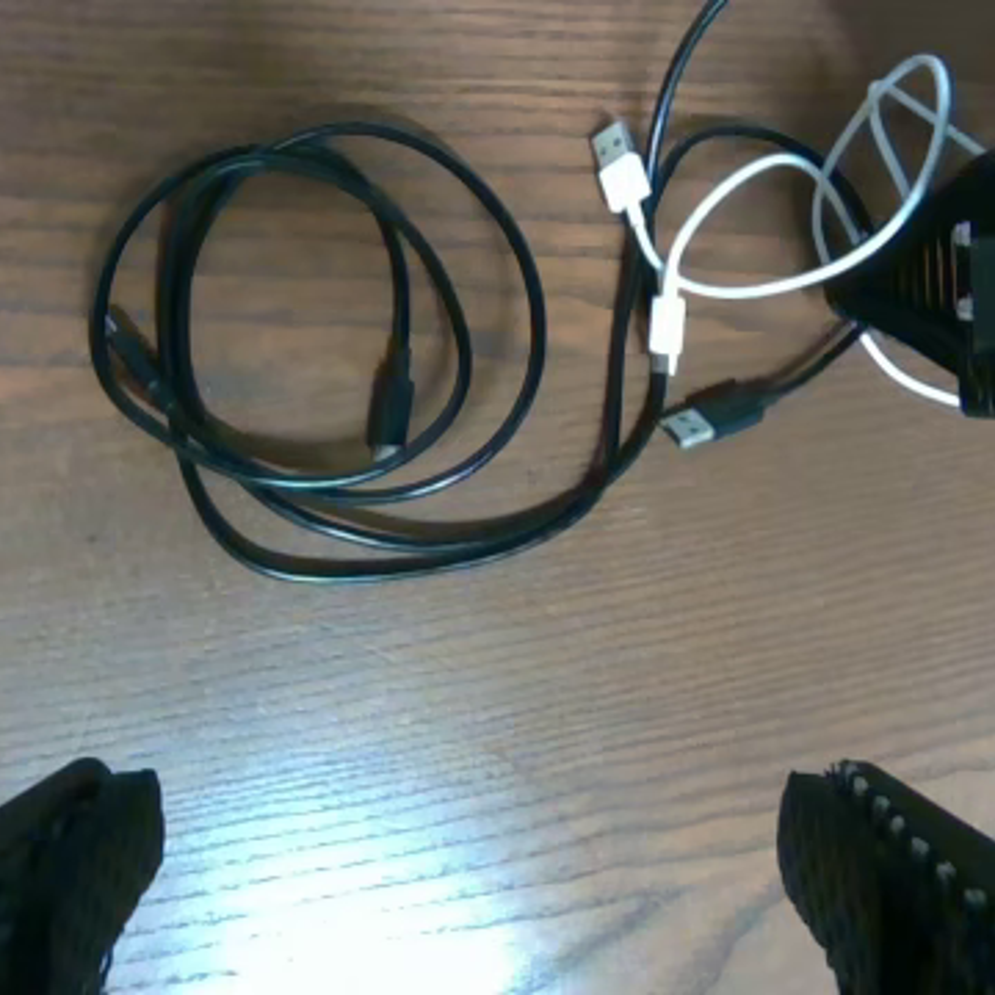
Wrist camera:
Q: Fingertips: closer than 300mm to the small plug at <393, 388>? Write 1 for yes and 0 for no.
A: 1
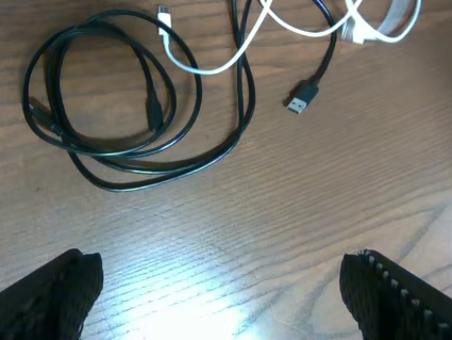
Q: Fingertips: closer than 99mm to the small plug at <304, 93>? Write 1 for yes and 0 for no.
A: 0
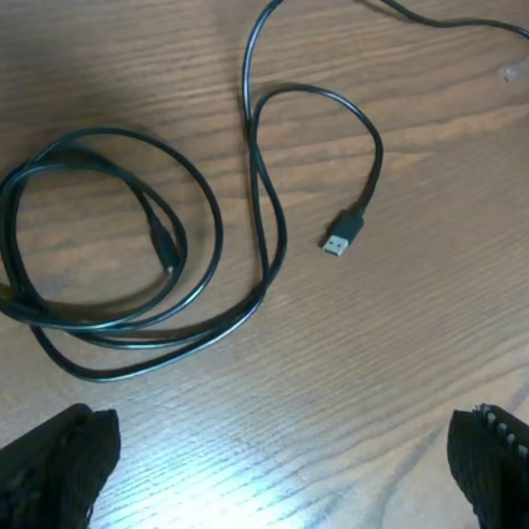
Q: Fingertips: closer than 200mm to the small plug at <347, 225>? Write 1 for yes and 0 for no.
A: 0
